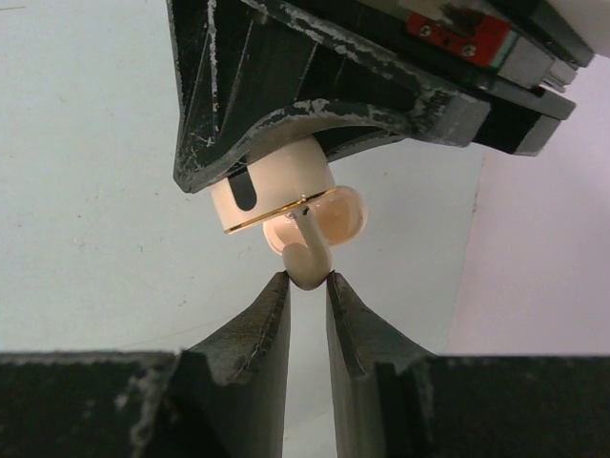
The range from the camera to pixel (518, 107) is ten centimetres.
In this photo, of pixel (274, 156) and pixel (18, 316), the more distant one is pixel (18, 316).
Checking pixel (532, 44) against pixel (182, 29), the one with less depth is pixel (532, 44).
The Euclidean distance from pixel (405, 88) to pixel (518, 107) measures five centimetres.
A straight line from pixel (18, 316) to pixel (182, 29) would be twenty-eight centimetres long.
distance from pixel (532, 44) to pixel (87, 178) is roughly thirty-one centimetres
